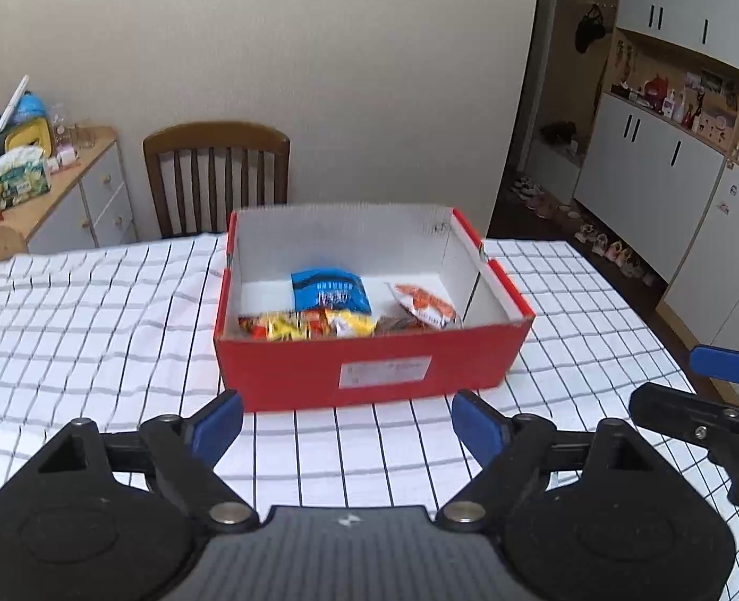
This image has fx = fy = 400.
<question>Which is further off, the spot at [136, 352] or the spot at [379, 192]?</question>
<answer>the spot at [379, 192]</answer>
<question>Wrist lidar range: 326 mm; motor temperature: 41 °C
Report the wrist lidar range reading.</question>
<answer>326 mm</answer>
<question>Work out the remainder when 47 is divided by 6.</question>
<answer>5</answer>
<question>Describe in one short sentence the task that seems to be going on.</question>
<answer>The robot seems to be getting ready to pack or unpack snack packets using a box on the table.</answer>
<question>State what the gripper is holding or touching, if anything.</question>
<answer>Nothing</answer>
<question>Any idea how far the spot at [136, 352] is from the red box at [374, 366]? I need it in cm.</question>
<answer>around 27 cm</answer>
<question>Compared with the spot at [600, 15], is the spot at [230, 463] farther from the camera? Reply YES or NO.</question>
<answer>NO</answer>
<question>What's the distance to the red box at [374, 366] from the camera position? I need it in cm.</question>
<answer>around 33 cm</answer>
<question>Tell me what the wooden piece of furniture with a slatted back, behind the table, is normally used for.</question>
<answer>Sitting on</answer>
